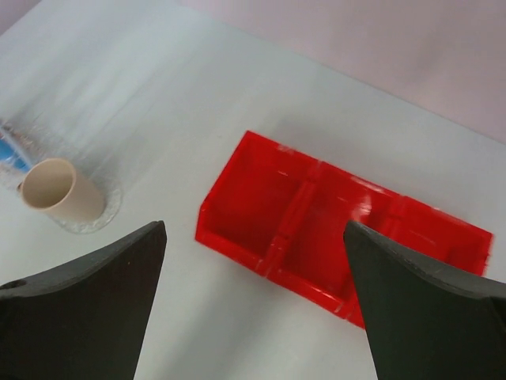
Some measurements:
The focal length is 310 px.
To be in line with the red divided bin seen at (278, 207), the fingertips should slide 37 mm to the right.
The gap between the jaw tips and the beige cup seen at (55, 189) is about 448 mm.
